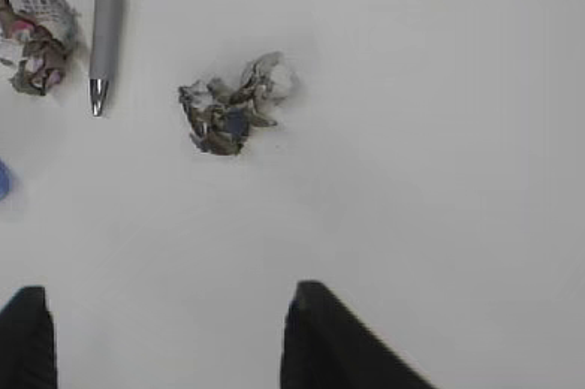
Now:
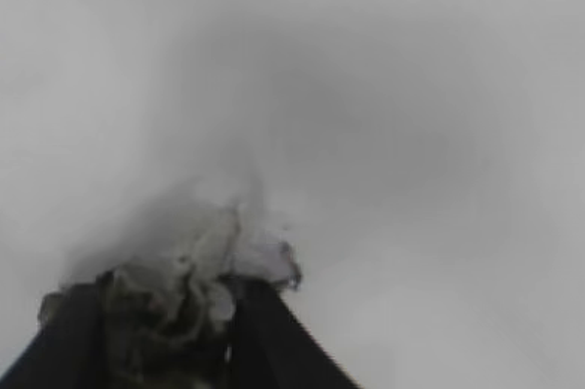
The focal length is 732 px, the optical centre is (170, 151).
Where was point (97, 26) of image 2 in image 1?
out of view
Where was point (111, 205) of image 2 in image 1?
[202, 67]
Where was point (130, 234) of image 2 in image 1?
[209, 78]
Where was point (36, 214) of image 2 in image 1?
[173, 72]
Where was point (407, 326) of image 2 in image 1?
[324, 112]
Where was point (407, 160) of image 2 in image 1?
[314, 40]
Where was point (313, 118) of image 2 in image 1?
[276, 26]
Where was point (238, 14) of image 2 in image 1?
out of view
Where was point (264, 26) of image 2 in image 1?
out of view
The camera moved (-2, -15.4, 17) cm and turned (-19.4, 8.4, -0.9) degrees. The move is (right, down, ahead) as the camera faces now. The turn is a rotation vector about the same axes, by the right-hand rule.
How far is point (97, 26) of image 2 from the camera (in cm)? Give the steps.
Match in image 1: out of view, so can't triangulate
Depth ~ 11.6 cm
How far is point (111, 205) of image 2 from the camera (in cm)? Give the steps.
Match in image 1: (202, 67)
Lens distortion: small
With the camera's turn undone = (202, 67) rotated by (19.4, -8.4, 0.9) degrees = (95, -207)
Parallax in y = -207 - 205 = -412 px
Pixels from centre = -207 - 151 = -358 px
Depth = (focal length * move down - pixels from centre * move ahead) / parallax = (732 * (-15.4) - (-358) * 17) / (-412) = (-11272.8 - (-6086)) / (-412) = -5186.8 / (-412) = 12.6 cm
